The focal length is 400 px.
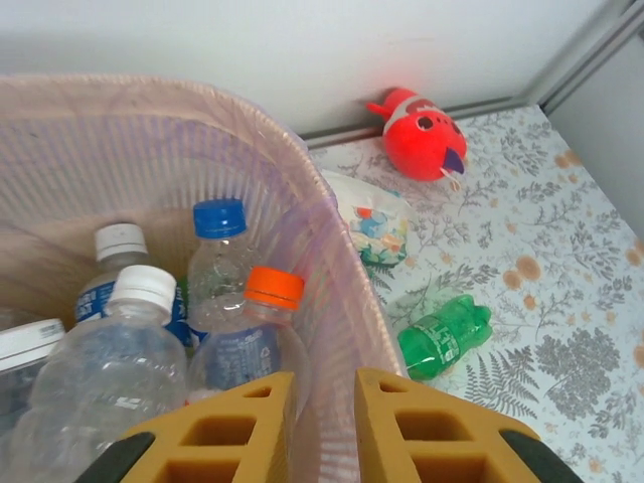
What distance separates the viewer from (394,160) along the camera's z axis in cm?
54.9

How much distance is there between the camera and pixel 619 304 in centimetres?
59.8

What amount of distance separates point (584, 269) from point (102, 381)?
2.210 feet

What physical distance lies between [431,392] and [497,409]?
1.571ft

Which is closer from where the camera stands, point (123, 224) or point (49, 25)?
point (123, 224)

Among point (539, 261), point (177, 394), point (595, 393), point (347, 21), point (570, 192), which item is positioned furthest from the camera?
point (570, 192)

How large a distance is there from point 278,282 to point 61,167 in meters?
0.131

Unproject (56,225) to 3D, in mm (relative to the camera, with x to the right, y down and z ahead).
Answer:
(-161, -10, 243)

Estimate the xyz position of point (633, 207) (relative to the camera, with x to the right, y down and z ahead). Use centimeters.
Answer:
(59.3, -6.4, 73.6)

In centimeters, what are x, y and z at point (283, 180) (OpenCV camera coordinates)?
(-1.7, -3.1, 20.1)

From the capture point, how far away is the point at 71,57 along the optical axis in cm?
36.2

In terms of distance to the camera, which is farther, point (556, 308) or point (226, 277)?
point (556, 308)

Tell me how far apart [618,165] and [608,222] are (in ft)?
0.485

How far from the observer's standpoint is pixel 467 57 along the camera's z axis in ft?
2.046

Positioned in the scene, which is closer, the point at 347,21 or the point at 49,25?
the point at 49,25

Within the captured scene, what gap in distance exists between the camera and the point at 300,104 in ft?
1.798

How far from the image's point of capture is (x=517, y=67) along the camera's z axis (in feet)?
2.365

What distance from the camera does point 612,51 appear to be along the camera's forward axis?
2.225 ft

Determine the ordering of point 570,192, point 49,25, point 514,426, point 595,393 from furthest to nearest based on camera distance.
point 570,192 → point 595,393 → point 49,25 → point 514,426

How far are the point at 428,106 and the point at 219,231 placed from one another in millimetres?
420

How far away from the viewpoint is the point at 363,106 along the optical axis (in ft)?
2.027

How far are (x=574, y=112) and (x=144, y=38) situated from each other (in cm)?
78.1

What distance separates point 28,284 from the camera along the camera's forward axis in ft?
0.909
